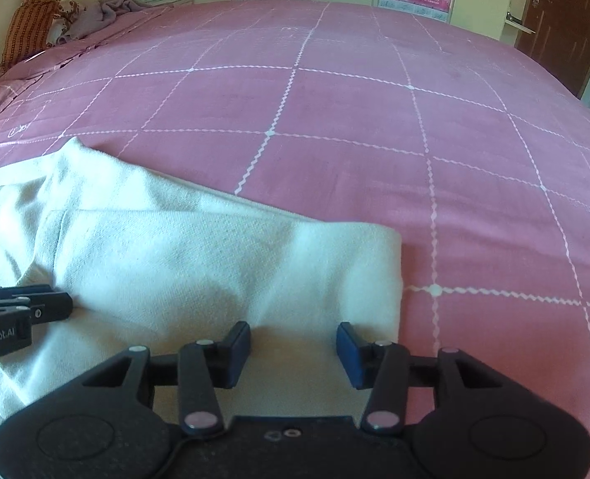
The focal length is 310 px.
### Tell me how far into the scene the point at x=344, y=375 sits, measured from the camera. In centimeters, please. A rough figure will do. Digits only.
14

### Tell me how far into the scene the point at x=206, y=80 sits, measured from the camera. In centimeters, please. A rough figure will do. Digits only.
36

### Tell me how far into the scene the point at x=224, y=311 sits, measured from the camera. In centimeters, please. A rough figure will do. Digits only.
16

